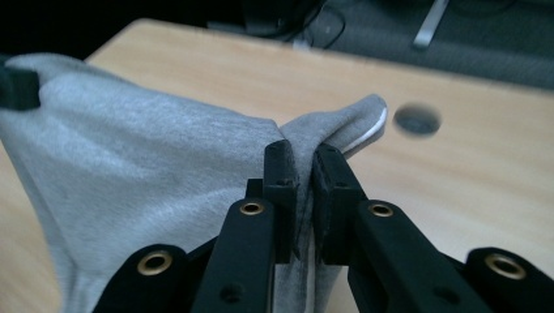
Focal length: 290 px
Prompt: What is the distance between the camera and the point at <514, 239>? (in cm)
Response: 23.6 cm

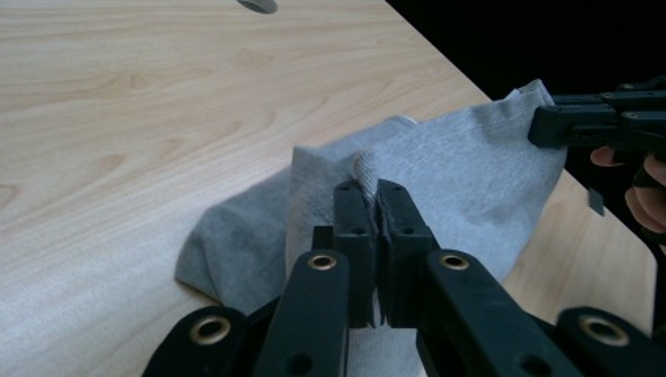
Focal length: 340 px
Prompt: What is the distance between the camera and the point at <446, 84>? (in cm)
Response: 45.6 cm

